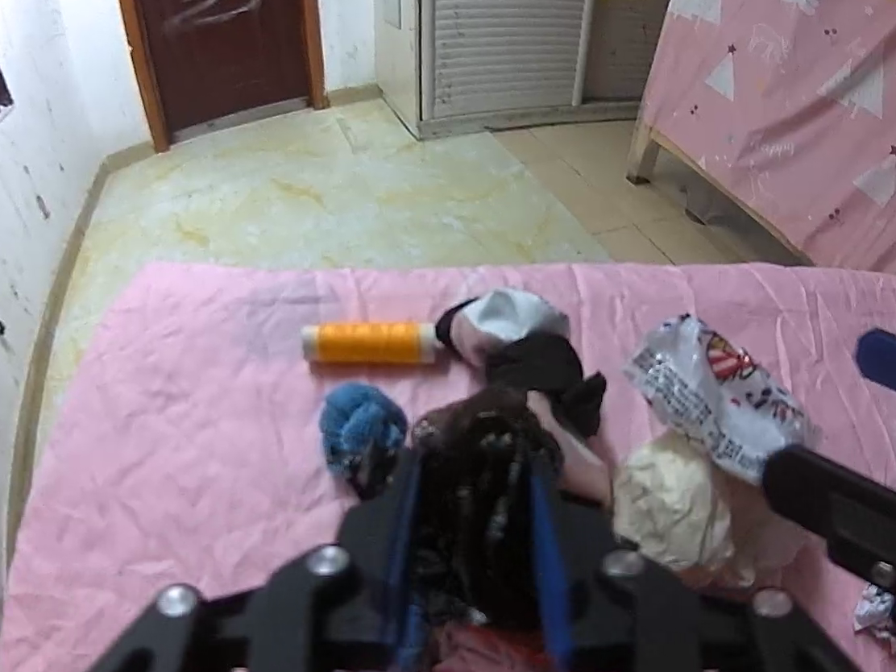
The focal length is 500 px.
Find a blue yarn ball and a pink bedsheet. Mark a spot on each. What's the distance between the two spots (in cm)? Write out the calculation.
Blue yarn ball: at (360, 416), depth ≈ 16.0 cm
Pink bedsheet: at (181, 468), depth ≈ 17.2 cm
Offset in the image plane ≈ 8.5 cm
Depth offset = 17.2 - 16.0 = 1.2 cm
Total distance = √(offset in the image plane² + depth offset²) = √(8.5² + 1.2²) = 8.6 cm
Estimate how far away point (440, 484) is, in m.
0.109
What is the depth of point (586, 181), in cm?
177.7
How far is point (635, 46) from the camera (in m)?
1.967
